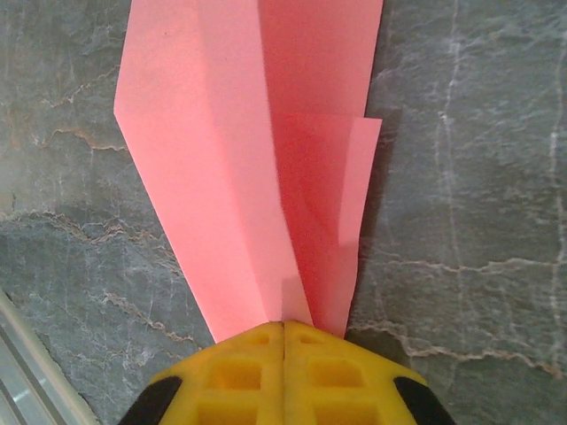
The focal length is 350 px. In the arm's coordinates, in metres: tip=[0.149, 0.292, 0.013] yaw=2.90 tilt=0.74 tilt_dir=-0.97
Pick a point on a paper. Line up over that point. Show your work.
Paper: pixel (213, 106)
Going straight down, the gripper lands at: (292, 337)
Error right in the picture ≈ -0.026 m
Error up in the picture ≈ 0.068 m
Picture right, in the arm's axes = (cos(yaw), sin(yaw)) = (cos(2.90), sin(2.90)) = (-0.971, 0.239)
Picture up, in the arm's axes = (-sin(yaw), cos(yaw)) = (-0.239, -0.971)
Move = error right * picture right + error up * picture up = -0.026 * (-0.971, 0.239) + 0.068 * (-0.239, -0.971) = (0.009, -0.072) m
Goal = tip + move = (0.149, 0.292) + (0.009, -0.072) = (0.158, 0.220) m
Length of the move = sqrt(0.009^2 + (-0.072)^2) = 0.073 m
Already lined up (within 0.02 m)? 0.073 >= 0.02, so no
